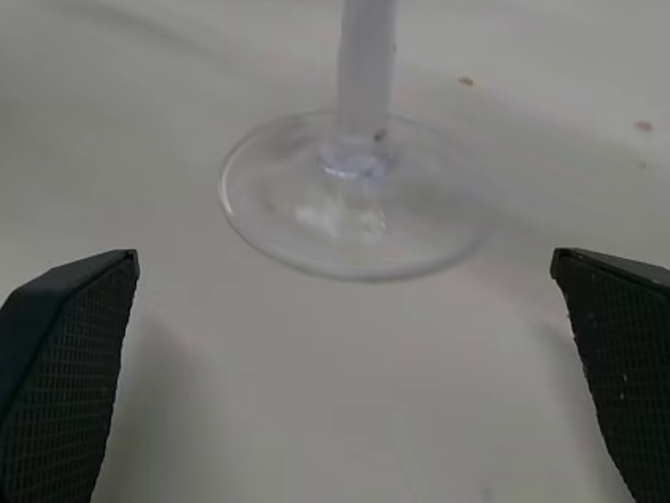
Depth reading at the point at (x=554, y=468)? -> 0.103 meters.
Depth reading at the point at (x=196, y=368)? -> 0.116 meters.
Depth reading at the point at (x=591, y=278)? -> 0.096 meters.
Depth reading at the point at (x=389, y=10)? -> 0.125 meters.
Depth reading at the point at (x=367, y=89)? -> 0.139 meters.
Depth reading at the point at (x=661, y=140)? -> 0.189 meters.
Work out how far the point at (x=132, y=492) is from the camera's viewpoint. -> 0.097 meters.
